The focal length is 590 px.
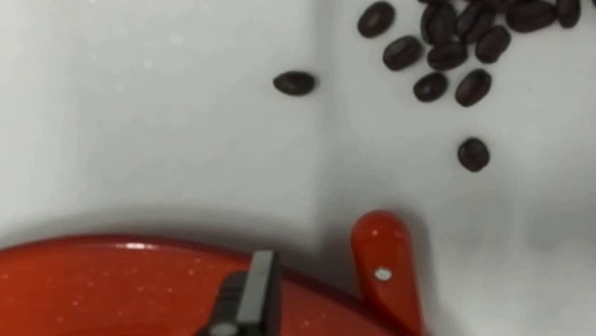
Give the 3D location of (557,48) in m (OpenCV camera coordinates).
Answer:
(0.071, -0.033, 0.162)

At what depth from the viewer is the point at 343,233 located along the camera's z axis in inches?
7.19

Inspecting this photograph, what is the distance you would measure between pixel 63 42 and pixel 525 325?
16.3cm

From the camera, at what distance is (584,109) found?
0.17 metres

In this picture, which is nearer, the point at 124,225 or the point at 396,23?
the point at 396,23

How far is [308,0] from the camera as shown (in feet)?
0.54

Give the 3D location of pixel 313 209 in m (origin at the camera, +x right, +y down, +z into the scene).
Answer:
(0.005, 0.013, 0.181)

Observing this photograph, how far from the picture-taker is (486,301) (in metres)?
0.18

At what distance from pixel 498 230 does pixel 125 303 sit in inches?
4.46

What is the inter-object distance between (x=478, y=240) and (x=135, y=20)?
0.388ft

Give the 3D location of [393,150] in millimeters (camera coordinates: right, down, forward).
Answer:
(28, -5, 174)

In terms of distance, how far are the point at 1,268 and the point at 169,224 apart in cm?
4.8

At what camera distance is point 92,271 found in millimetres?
173

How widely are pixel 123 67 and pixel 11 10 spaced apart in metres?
0.03

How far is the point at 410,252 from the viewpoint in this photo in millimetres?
175

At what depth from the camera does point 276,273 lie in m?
0.14

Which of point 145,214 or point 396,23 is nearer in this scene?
point 396,23

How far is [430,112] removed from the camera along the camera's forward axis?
6.69 inches

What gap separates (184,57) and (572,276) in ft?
0.44

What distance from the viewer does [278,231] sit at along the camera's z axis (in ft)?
0.60
